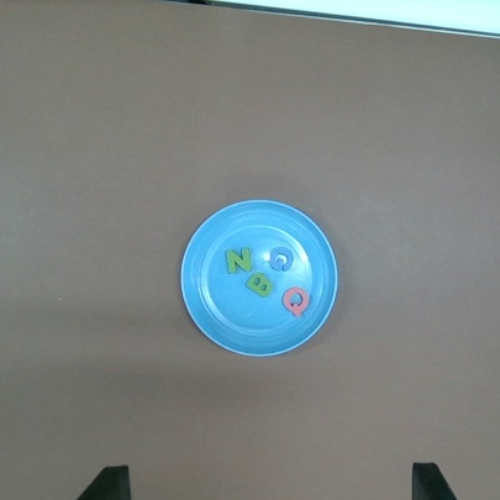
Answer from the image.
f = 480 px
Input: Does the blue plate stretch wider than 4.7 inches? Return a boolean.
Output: True
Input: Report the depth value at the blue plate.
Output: Roughly 24.6 inches
